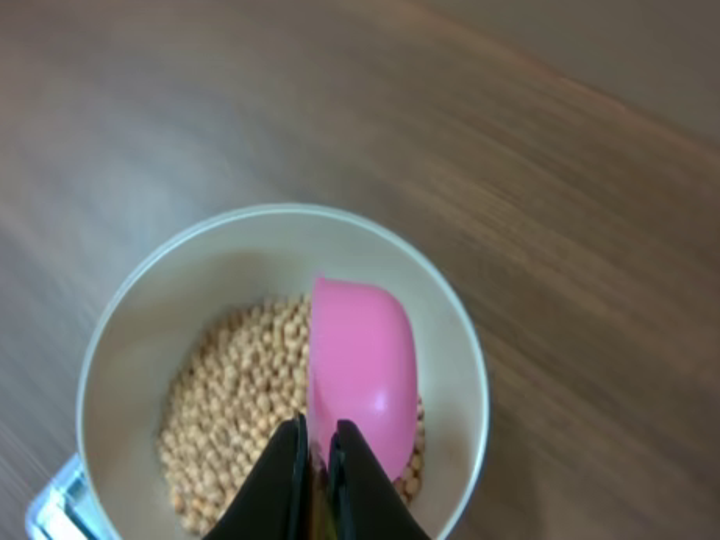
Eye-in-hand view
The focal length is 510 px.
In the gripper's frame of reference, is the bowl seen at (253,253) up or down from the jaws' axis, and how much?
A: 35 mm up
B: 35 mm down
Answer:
B: 35 mm down
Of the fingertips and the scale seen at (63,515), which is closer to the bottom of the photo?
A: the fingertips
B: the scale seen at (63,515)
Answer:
B: the scale seen at (63,515)
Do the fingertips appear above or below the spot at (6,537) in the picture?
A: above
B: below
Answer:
A: above
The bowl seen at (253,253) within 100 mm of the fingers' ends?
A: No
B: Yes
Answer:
A: No
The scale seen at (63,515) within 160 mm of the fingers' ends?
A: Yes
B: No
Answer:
B: No
